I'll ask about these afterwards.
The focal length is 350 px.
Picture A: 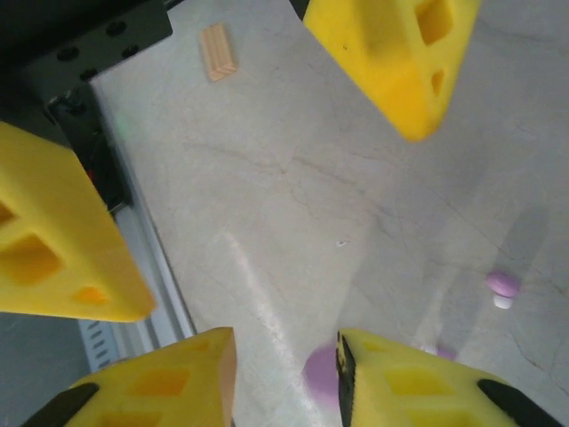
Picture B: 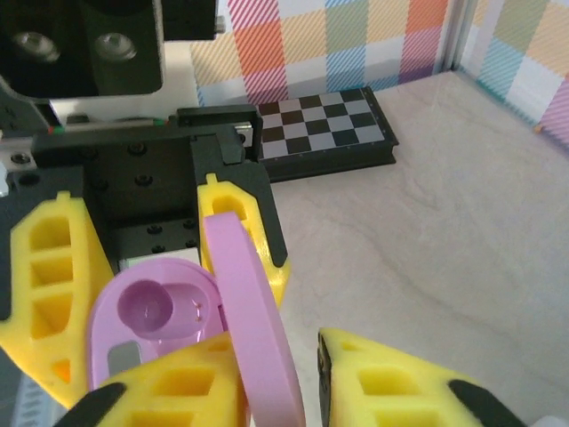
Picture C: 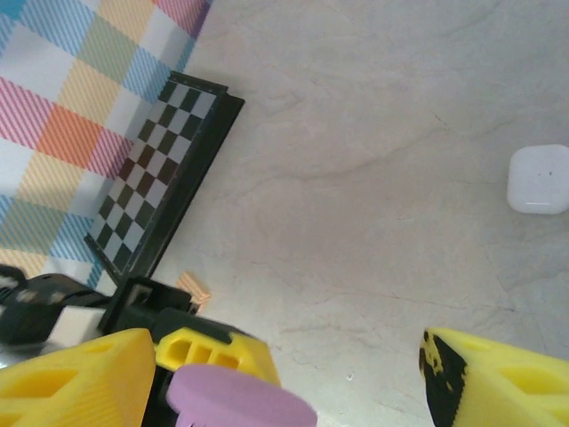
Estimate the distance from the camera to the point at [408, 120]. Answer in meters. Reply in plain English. Roughly 0.390 m from the viewpoint.
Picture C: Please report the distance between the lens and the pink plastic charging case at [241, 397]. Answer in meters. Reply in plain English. Maybe 0.127 m.
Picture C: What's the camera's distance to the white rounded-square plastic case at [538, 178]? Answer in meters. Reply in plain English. Depth: 0.287 m.
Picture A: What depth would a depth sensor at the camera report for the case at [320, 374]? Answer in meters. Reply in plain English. 0.290 m from the camera.
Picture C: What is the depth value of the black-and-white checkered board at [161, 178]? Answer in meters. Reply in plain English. Around 0.562 m.
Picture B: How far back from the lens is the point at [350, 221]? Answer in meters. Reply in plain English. That's 0.524 m.
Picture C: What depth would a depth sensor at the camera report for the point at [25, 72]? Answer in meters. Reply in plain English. 0.555 m.
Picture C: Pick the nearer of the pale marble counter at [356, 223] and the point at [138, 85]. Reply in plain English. The closer one is the pale marble counter at [356, 223].
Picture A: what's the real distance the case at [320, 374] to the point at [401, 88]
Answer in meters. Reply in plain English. Somewhere around 0.259 m.
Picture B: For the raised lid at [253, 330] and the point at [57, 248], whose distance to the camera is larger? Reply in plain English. The point at [57, 248] sits farther back.
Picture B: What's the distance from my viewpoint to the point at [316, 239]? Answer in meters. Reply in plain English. It's roughly 0.511 m from the lens.
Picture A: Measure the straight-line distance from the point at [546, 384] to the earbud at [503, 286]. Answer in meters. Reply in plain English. ~0.070 m
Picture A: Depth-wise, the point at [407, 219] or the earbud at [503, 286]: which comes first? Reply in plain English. Should be the earbud at [503, 286].
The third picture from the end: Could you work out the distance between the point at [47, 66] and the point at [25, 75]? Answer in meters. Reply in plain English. Somewhere around 0.007 m.
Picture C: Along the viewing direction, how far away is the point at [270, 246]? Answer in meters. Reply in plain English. The point at [270, 246] sits about 0.451 m away.
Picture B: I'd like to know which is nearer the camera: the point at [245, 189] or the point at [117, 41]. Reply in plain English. The point at [117, 41], I think.
